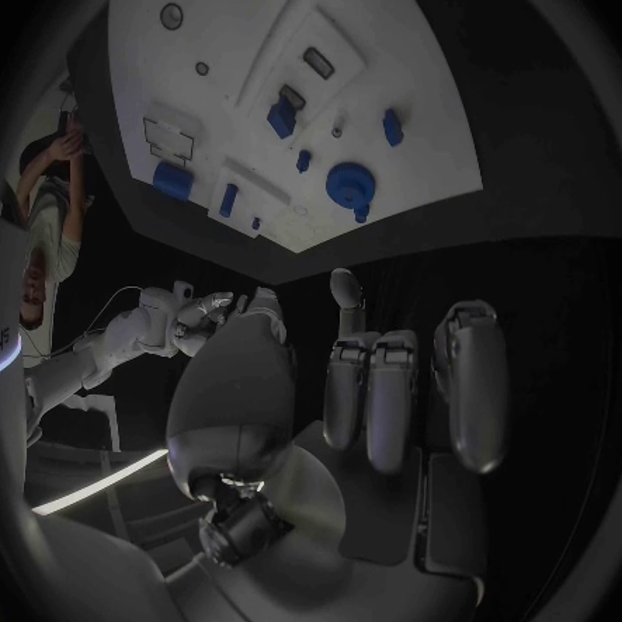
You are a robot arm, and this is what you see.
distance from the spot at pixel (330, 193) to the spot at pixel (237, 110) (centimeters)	13
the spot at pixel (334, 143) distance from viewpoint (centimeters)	17
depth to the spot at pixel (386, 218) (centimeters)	26
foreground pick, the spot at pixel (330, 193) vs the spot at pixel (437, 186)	spot at pixel (437, 186)
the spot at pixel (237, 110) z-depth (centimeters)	14
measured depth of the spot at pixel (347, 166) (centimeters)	19
